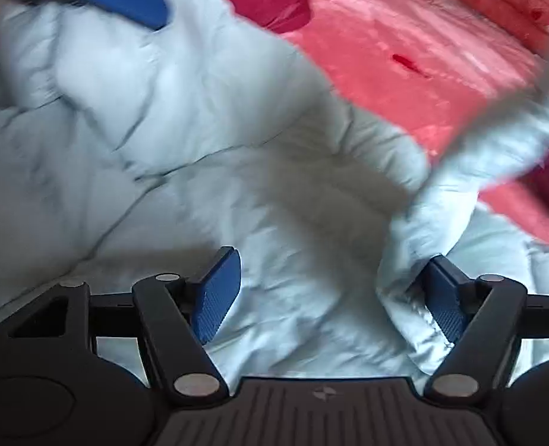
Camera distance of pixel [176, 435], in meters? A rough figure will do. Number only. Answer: 0.06
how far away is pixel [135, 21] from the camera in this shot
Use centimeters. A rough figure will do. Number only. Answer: 19
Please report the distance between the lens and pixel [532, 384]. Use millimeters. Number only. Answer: 56
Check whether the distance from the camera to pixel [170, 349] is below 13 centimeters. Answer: yes
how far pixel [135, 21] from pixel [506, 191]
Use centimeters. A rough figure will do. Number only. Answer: 32
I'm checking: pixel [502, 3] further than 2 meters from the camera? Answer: no
